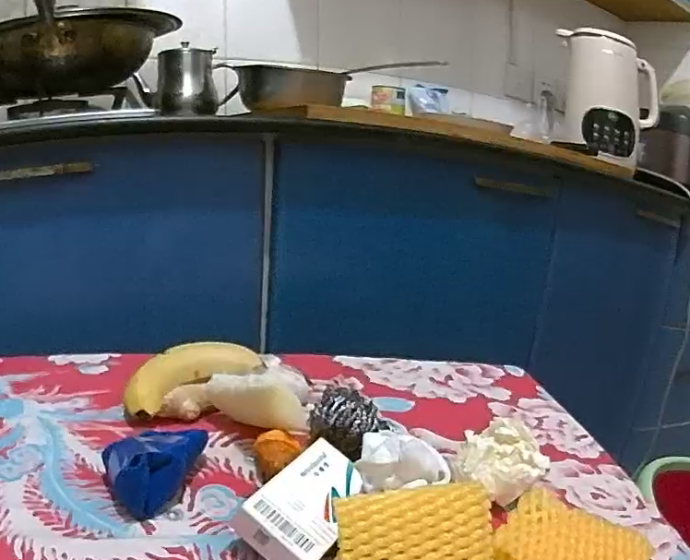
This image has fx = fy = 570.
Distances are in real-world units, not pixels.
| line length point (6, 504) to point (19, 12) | 101 centimeters |
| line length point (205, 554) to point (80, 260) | 44 centimeters |
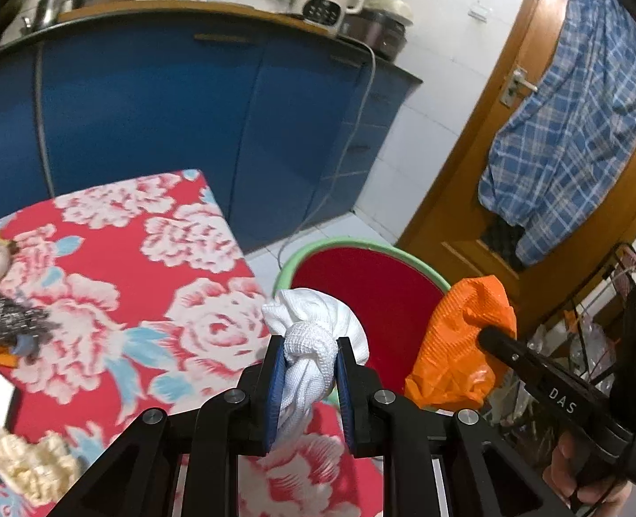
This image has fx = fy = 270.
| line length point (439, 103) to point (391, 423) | 120 centimeters |
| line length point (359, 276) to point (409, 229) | 90 centimeters |
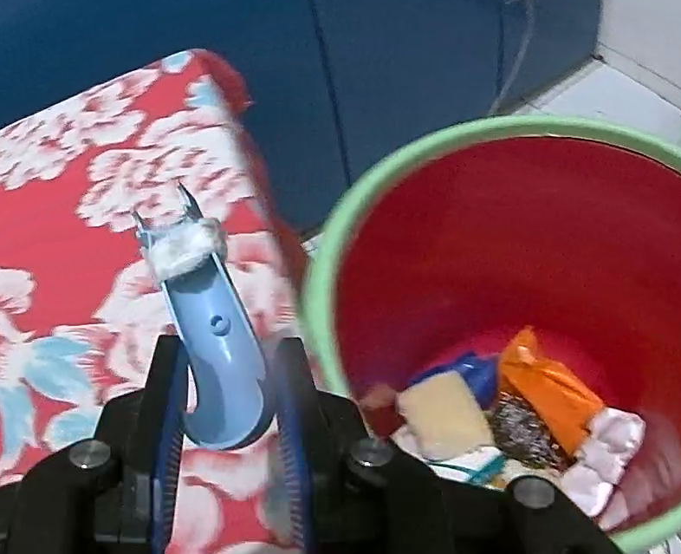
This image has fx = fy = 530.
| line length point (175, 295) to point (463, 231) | 25 centimeters |
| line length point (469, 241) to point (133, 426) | 30 centimeters |
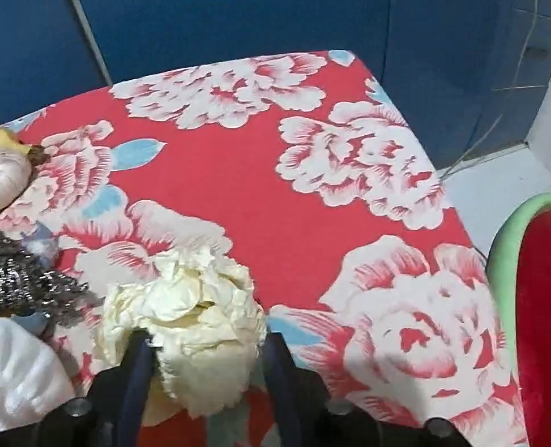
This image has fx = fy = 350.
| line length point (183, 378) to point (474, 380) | 12 centimeters |
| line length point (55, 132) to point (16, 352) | 21 centimeters |
